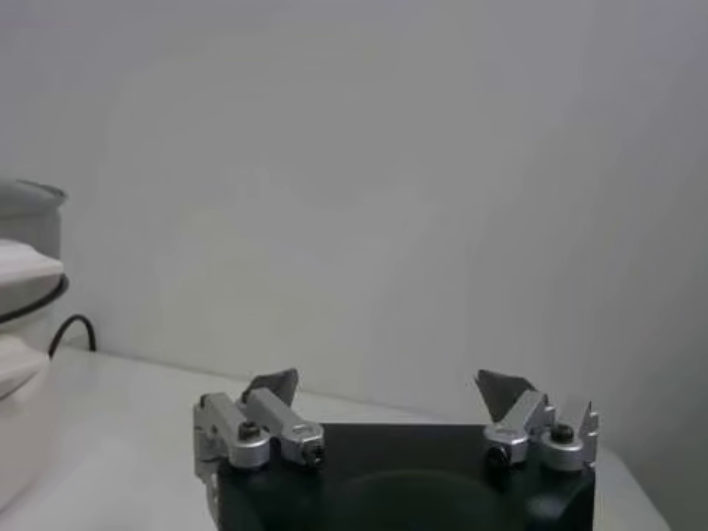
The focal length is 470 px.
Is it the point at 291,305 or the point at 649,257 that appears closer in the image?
the point at 649,257

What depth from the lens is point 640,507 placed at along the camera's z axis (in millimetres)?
422

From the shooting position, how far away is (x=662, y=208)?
1.487 feet

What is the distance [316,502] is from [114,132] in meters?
0.566

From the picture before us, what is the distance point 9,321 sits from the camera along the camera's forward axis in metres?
0.295

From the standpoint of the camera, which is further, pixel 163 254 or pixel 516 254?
pixel 163 254

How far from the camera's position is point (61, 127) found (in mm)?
581

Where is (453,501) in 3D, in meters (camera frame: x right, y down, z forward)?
(0.027, 0.064, 0.126)

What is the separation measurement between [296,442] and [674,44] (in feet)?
1.649

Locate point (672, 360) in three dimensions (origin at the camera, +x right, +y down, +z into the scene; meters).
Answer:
(0.329, 0.097, 0.473)

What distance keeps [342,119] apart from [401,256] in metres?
0.160

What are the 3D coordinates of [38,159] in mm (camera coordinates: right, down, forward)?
(-391, -131, 592)

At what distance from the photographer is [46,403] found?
36.4 centimetres

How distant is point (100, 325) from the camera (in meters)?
0.610

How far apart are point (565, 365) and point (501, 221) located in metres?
0.170

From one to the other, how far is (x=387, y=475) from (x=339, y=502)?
18 mm

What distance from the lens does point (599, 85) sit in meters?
0.449

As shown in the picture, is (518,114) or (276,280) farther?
(276,280)

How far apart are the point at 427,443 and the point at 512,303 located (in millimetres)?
372

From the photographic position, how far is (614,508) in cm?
41.5

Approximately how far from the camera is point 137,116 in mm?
560
